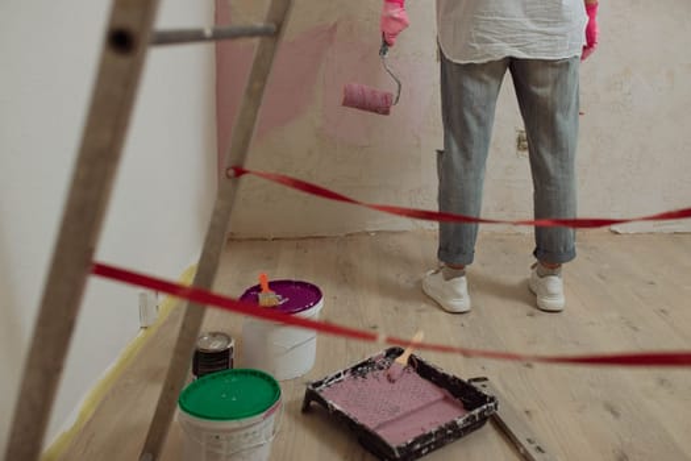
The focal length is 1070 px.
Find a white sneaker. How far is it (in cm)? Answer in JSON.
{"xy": [446, 291], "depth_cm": 344.8}
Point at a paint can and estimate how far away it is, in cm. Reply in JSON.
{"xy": [282, 337], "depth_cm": 292.5}
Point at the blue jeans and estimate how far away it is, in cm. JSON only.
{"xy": [542, 144], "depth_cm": 333.1}
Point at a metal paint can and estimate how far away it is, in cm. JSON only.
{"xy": [212, 353], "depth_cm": 285.3}
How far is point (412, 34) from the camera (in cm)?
391.8
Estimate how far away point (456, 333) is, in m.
3.27
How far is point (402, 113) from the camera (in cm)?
402.0
